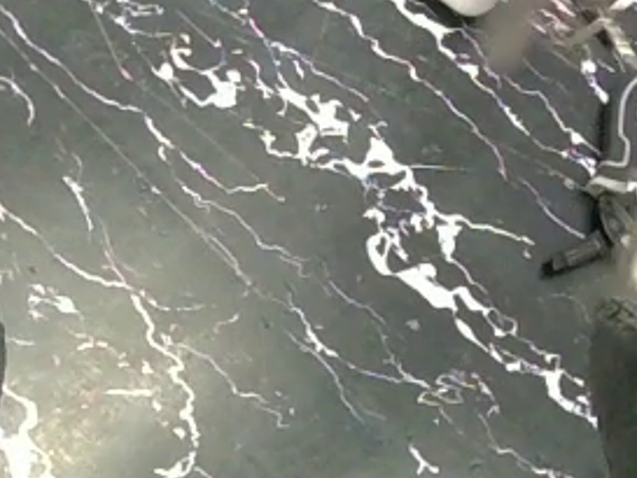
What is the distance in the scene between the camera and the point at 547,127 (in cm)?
55.0

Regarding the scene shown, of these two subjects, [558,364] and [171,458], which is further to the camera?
[558,364]

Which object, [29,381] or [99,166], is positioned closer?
[29,381]

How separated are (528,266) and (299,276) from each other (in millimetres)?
121

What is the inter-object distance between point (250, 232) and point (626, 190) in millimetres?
213

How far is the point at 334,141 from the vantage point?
497 millimetres

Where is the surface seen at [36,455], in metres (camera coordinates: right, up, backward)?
(-0.106, -0.081, -0.382)

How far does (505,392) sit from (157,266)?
16.7 centimetres

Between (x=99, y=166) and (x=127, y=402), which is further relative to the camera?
(x=99, y=166)

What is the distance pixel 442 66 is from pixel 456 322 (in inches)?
5.93

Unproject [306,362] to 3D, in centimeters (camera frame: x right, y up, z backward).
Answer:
(-0.5, -5.3, -43.7)

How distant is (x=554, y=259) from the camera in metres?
0.500

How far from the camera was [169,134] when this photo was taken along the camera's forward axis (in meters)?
0.467

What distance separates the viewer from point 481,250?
1.629ft

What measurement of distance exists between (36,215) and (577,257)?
0.263 meters

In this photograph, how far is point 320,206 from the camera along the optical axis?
477mm

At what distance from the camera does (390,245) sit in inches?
18.87

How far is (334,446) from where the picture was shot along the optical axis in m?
0.424

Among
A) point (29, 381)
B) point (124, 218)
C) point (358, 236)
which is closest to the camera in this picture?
point (29, 381)

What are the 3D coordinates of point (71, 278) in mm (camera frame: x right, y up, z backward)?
(-102, -16, -418)

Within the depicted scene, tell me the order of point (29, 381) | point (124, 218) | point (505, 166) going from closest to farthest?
point (29, 381)
point (124, 218)
point (505, 166)

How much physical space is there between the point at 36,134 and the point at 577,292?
0.271m

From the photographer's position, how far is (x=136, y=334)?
41.7 centimetres
